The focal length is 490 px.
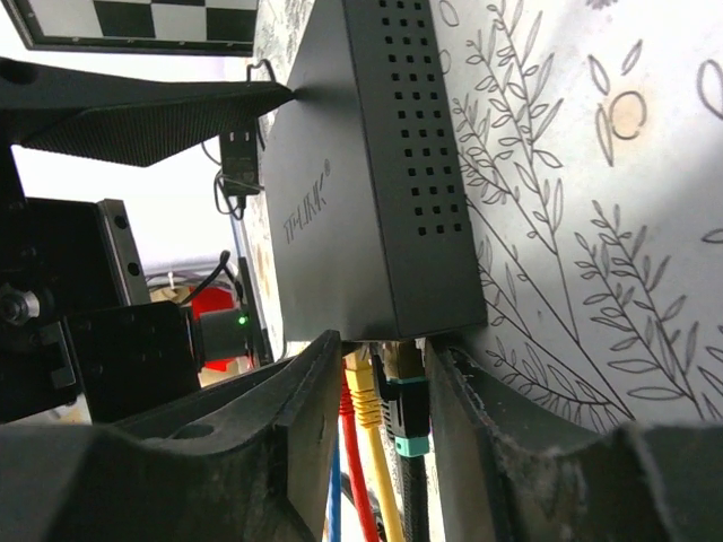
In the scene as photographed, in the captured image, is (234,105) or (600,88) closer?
(600,88)

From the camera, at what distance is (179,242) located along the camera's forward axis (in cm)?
90.4

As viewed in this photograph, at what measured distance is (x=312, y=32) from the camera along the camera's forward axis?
0.15 metres

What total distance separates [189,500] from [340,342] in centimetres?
11.0

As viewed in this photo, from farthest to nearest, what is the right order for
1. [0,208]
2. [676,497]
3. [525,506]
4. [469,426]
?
[0,208]
[469,426]
[525,506]
[676,497]

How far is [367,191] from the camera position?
0.405ft

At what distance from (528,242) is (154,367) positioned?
0.486 feet

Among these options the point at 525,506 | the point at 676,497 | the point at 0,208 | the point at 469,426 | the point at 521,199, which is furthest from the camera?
the point at 0,208

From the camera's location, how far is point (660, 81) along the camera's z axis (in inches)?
2.77

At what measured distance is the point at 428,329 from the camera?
0.12m

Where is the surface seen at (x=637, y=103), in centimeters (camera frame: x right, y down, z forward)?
(4.3, -2.6, 7.4)

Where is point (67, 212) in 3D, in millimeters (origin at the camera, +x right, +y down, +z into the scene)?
(-113, -22, 193)

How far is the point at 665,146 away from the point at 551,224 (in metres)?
0.03

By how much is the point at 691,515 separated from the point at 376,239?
0.10 metres

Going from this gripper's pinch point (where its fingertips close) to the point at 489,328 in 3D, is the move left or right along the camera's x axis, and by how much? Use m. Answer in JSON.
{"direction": "right", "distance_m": 0.025}

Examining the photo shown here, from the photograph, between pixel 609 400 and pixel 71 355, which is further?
pixel 71 355

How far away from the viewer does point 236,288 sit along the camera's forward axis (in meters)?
0.67

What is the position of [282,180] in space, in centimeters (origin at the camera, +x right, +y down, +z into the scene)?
(-3.4, -3.9, 21.4)

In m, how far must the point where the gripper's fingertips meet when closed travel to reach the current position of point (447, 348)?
0.03

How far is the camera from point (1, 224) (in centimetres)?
15.6

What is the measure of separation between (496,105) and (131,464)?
100 millimetres

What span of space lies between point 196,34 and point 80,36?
0.258ft

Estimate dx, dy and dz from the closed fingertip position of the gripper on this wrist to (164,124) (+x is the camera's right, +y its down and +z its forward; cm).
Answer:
(-7.6, -7.1, 2.5)

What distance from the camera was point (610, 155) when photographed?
0.264 feet

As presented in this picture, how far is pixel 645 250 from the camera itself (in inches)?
3.00

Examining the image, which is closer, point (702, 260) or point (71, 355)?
point (702, 260)

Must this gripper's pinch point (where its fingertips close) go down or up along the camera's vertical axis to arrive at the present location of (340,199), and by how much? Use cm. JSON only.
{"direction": "up", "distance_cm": 4.1}
